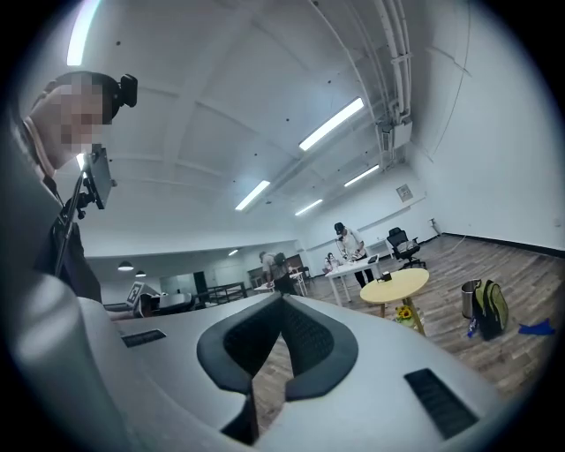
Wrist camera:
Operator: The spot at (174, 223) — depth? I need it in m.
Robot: ~3.52 m
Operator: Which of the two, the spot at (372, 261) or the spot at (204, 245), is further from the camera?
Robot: The spot at (204, 245)
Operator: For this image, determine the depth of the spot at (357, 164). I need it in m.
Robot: ~4.29 m
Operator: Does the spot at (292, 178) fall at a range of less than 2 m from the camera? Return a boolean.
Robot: False
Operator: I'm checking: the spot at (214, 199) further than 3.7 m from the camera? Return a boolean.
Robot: True
